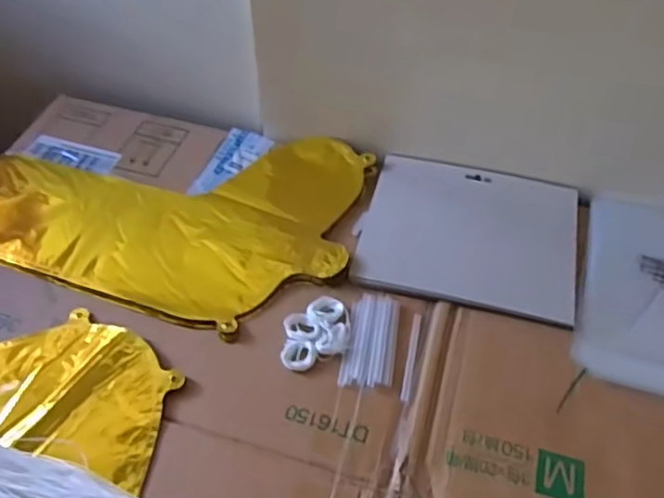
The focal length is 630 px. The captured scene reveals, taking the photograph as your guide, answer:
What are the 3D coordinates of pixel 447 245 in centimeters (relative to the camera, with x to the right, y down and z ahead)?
(10.7, -0.3, 58.7)

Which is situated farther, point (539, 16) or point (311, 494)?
point (539, 16)

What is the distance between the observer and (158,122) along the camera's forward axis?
2.347 ft

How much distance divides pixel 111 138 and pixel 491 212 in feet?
1.348

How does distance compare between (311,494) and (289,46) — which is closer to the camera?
(311,494)

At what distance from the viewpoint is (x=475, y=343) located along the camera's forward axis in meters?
0.526

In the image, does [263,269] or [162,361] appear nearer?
[162,361]

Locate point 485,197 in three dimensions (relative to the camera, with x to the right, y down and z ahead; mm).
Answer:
(151, -51, 624)

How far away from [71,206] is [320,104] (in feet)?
0.936

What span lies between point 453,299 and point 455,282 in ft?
0.055

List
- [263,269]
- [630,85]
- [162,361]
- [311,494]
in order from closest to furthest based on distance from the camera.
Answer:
[311,494], [162,361], [263,269], [630,85]

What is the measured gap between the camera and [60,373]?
496 mm

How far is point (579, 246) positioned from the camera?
0.592 m

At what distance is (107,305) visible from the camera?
543 millimetres

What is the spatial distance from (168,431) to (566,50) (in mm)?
529

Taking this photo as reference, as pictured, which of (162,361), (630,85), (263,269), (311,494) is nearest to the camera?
(311,494)

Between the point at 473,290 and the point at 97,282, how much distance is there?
330 mm

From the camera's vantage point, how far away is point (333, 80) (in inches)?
27.68

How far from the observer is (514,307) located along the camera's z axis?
54.3 cm

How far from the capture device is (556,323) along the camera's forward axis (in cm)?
53.2

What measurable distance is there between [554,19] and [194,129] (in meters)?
0.397

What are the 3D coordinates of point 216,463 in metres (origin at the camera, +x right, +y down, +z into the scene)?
(-0.083, 0.155, 0.459)

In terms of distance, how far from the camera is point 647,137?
63.2cm
